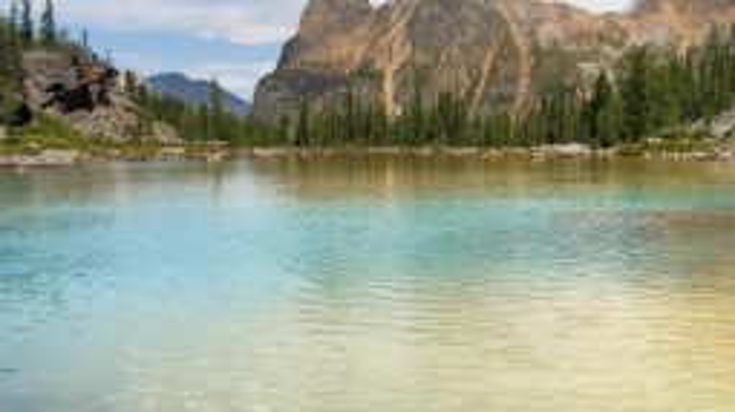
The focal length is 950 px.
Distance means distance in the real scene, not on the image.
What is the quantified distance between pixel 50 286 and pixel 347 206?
121 ft

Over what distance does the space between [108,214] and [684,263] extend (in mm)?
41175

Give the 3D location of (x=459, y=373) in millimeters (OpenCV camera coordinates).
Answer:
(2014, 3569, 20334)

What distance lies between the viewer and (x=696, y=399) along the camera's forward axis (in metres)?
17.7

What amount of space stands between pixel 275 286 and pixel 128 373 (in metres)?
11.5

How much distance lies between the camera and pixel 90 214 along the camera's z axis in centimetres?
6413

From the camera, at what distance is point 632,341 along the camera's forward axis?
74.5 feet

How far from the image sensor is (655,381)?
18993 millimetres

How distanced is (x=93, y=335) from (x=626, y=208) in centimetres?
4244

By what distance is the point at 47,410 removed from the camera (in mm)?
18646

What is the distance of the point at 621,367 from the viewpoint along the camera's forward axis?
20344 mm

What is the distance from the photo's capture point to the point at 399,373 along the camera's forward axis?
20.5m

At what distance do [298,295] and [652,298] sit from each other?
11.1 m

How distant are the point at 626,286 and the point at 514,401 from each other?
45.2 ft

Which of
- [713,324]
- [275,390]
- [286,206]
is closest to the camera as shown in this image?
[275,390]

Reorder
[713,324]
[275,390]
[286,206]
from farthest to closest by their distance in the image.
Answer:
[286,206]
[713,324]
[275,390]

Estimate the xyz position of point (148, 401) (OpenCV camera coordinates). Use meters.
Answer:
(-4.18, 3.79, 19.03)

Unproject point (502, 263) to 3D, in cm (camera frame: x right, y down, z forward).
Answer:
(533, 224, 3670)

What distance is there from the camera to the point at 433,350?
22534mm

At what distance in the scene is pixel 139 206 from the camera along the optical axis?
72995 millimetres

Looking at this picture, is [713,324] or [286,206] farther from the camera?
[286,206]

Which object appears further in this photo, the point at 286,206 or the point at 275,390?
the point at 286,206
